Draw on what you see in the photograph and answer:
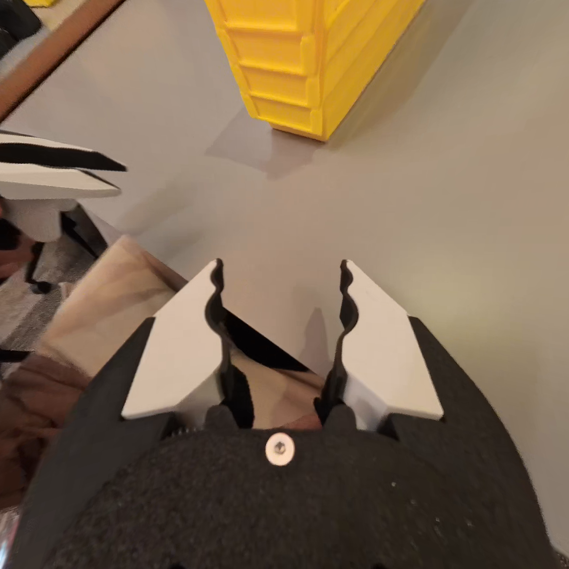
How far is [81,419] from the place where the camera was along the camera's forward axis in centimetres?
5.8

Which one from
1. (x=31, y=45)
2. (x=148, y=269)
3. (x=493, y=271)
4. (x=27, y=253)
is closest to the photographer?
(x=493, y=271)

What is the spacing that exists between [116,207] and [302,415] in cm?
34.3

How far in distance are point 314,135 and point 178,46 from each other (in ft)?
1.215

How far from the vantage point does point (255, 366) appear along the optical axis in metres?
0.238

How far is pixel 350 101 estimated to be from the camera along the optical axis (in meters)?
0.265

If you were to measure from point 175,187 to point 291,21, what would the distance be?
20.8 centimetres

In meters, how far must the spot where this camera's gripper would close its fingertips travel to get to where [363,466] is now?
0.118

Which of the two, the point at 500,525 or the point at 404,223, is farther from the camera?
the point at 404,223

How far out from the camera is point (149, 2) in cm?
51.1

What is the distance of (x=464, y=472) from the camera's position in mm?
49

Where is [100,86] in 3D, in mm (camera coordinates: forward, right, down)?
(439, -338, -363)

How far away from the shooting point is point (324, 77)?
7.79 inches

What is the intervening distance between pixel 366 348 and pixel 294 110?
0.819ft

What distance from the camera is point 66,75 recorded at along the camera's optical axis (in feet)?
1.606

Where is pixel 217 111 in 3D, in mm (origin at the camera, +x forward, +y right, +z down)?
(336, -95, -243)

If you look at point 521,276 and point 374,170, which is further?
point 374,170

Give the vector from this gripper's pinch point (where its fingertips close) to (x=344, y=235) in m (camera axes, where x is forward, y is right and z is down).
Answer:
(0.075, 0.058, -0.031)

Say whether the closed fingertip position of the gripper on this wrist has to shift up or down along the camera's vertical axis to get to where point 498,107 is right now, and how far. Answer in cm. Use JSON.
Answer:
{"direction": "up", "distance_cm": 15.8}

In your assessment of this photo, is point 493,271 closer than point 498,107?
Yes

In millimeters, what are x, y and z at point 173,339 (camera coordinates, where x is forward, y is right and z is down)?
(80, -37, 18)

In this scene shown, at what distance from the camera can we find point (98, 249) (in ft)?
4.002

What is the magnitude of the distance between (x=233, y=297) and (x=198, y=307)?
0.464 ft

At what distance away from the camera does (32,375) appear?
0.278 meters

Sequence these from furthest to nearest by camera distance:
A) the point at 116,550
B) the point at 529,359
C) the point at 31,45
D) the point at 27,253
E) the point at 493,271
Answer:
the point at 31,45 → the point at 27,253 → the point at 493,271 → the point at 529,359 → the point at 116,550

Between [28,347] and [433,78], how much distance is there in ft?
5.541

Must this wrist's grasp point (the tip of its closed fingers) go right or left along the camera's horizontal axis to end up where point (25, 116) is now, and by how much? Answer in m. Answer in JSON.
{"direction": "left", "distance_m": 0.510}
